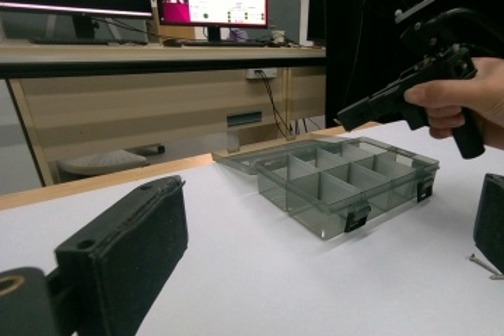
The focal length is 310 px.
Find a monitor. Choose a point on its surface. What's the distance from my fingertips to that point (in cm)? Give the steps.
Where the fingertips would meet: pixel (322, 188), depth ~ 11.4 cm
Monitor: pixel (213, 14), depth ~ 164.0 cm
Ahead = object depth - fingertip depth = 164.0 - 11.4 = 152.6 cm
Right of the fingertips ~ -46.3 cm
Down from the fingertips ~ -84.0 cm
Distance = sqrt(ahead**2 + right**2 + down**2) = sqrt(152.6**2 + (-46.3)**2 + (-84.0)**2) = 180.2 cm
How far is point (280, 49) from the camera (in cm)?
149.7
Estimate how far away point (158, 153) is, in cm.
200.8
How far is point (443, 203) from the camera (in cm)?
37.0
